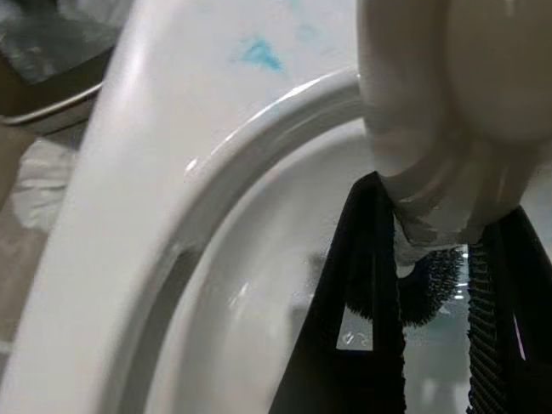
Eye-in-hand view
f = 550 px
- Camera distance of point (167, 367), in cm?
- The depth is 31.0 cm.
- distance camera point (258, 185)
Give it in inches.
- Roughly 11.8 in from the viewpoint.
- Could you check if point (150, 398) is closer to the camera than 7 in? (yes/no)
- no
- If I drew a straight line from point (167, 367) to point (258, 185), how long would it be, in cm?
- The distance is about 11.0 cm.
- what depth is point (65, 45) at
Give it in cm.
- It's roughly 47.9 cm from the lens.
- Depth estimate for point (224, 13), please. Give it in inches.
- The camera is 10.2 in from point (224, 13).
